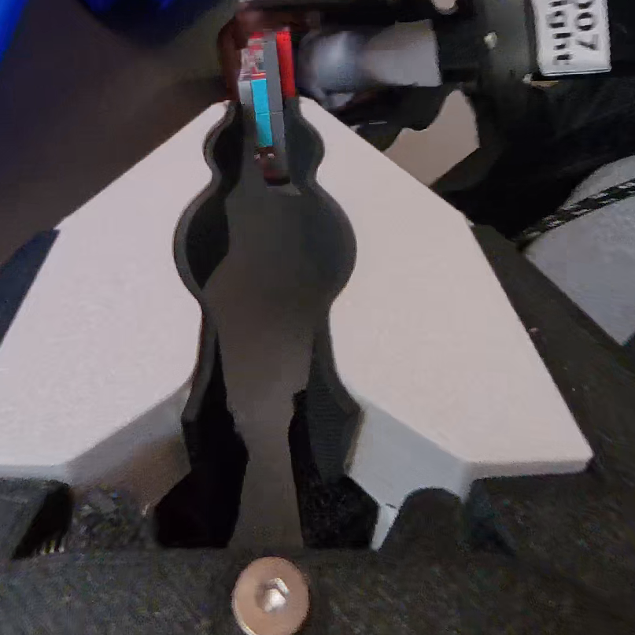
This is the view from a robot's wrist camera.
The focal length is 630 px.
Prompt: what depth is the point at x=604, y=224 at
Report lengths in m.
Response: 0.293 m

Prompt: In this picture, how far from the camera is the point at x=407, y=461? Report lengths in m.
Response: 0.073 m

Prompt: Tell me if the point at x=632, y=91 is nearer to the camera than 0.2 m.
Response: No

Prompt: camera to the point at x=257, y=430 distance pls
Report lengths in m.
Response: 0.213 m

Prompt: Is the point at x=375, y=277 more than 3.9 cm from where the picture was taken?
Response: Yes

